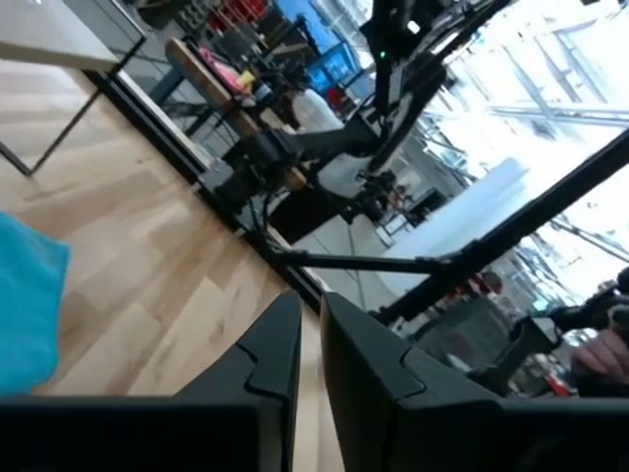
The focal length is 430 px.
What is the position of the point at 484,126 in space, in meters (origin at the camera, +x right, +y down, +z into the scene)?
(1.765, -1.148, 4.611)

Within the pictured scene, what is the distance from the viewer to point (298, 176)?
76.5 cm

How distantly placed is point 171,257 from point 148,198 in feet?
0.37

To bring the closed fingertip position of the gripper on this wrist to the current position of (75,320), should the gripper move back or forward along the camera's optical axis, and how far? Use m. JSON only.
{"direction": "forward", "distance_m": 0.209}

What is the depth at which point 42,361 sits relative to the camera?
0.852ft

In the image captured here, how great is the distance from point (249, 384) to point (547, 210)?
756 millimetres

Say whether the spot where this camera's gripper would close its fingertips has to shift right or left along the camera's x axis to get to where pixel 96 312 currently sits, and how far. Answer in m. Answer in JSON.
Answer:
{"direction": "left", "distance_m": 0.185}

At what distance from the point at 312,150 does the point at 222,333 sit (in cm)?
37.5

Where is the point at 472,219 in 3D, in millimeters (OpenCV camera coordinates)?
(1535, -160, 4305)

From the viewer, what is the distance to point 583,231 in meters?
4.45

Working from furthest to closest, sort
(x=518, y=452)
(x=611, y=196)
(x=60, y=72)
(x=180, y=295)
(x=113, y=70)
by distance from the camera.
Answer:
1. (x=611, y=196)
2. (x=60, y=72)
3. (x=180, y=295)
4. (x=113, y=70)
5. (x=518, y=452)

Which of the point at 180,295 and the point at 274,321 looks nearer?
the point at 274,321

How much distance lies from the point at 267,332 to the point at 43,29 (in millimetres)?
311

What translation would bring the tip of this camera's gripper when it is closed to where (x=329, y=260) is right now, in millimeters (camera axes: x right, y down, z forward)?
(24, 23, 648)

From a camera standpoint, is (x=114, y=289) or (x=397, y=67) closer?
(x=114, y=289)

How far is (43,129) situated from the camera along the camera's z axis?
1.552ft

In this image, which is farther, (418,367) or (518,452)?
(418,367)

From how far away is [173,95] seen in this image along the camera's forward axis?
2044 mm

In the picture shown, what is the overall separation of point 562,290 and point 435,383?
5013 millimetres

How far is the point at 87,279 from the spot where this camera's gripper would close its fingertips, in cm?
32.4

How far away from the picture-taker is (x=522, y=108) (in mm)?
4436

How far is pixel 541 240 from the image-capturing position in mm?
4557

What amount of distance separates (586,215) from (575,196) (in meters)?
4.39

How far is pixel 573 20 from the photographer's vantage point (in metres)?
3.66

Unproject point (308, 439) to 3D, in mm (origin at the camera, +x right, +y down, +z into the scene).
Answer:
(-8, 230, 476)

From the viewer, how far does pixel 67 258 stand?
35.2cm

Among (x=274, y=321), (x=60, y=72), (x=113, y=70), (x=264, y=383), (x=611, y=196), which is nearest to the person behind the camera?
(x=264, y=383)
